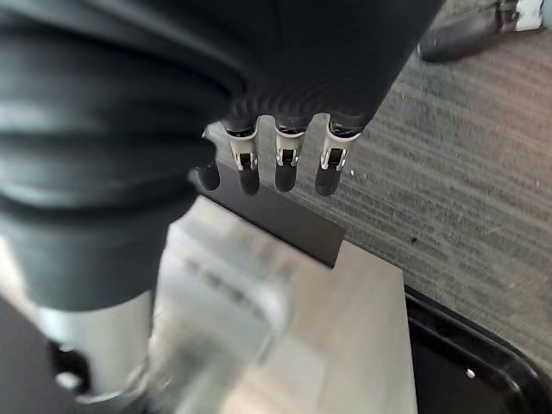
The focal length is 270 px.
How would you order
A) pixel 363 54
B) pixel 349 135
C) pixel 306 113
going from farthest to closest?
pixel 349 135 → pixel 306 113 → pixel 363 54

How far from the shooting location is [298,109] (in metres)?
0.082

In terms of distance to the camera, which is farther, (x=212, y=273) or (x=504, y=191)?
(x=504, y=191)

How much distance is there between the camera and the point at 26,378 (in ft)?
0.569

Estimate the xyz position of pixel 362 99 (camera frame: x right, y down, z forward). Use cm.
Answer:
(2.9, -3.5, 7.9)

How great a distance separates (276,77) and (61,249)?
0.199 feet

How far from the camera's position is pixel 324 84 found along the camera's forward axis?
0.071 metres

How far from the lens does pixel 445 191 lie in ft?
1.866

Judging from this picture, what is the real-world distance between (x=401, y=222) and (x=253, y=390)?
57.8 cm

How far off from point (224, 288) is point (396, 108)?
21.58 inches

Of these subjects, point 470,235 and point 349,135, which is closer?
point 349,135

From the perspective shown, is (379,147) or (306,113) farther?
(379,147)

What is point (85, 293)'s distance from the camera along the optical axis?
0.063 metres

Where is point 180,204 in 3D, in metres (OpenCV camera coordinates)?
(-0.020, -0.004, 0.067)

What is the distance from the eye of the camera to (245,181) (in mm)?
167

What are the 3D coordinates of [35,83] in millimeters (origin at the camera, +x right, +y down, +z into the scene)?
(-34, -20, 41)

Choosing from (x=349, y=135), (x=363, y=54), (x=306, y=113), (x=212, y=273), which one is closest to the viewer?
(x=363, y=54)

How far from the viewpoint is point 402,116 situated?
1.788 feet

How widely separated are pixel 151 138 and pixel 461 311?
2.750 ft

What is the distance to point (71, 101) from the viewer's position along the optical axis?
43mm

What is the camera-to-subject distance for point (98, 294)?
6.5 cm

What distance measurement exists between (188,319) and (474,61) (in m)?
0.620

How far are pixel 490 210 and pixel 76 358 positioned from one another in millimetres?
705
